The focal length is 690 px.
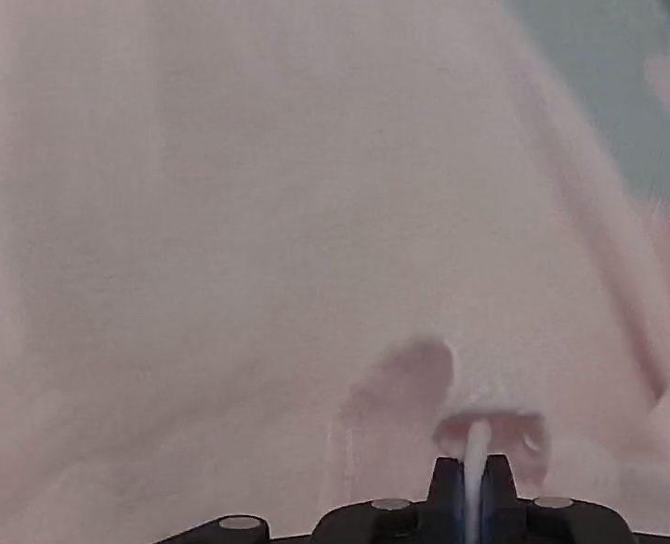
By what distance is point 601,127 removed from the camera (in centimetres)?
28.8

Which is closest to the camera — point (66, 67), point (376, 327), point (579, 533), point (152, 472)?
point (579, 533)

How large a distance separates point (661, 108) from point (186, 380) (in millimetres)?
257

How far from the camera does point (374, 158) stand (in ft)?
0.835

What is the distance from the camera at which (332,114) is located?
263 mm

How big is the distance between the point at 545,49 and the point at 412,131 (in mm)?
102

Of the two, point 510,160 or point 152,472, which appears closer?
point 152,472

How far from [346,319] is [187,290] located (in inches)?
2.01

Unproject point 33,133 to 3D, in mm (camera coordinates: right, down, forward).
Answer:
(-114, -51, 237)

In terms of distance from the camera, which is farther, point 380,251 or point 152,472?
point 380,251

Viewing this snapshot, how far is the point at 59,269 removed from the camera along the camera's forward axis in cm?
20.8

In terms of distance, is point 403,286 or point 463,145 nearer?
point 403,286

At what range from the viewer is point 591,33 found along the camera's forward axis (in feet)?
1.086

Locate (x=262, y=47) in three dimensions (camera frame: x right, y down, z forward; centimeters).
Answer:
(-3.3, -9.3, 27.9)

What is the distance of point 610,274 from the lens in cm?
24.0

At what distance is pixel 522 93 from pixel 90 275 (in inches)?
7.66

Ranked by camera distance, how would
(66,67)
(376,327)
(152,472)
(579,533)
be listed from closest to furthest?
(579,533), (152,472), (376,327), (66,67)

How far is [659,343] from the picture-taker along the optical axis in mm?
227

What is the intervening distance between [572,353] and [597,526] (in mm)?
138

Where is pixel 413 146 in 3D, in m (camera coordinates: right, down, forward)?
(0.029, -0.048, 0.261)

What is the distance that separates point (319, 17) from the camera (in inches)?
11.64

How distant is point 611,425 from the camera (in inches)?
8.16

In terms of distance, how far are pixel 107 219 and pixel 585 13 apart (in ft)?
0.887
